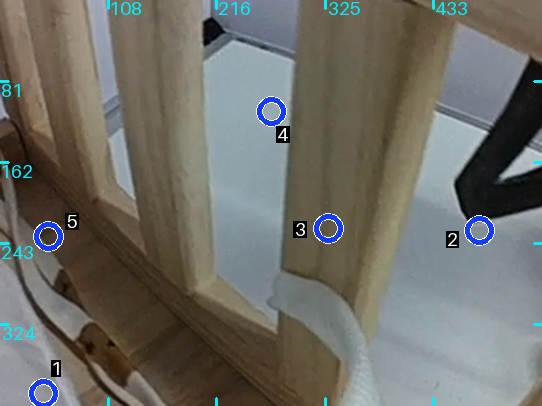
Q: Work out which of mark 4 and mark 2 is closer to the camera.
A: Should be mark 2.
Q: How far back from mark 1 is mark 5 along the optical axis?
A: Mark 5 sits 0.123 m further back.
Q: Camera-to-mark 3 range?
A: Maybe 0.131 m.
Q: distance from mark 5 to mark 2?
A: Straight line: 0.301 m.
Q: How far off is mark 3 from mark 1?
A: My estimate is 0.094 m.
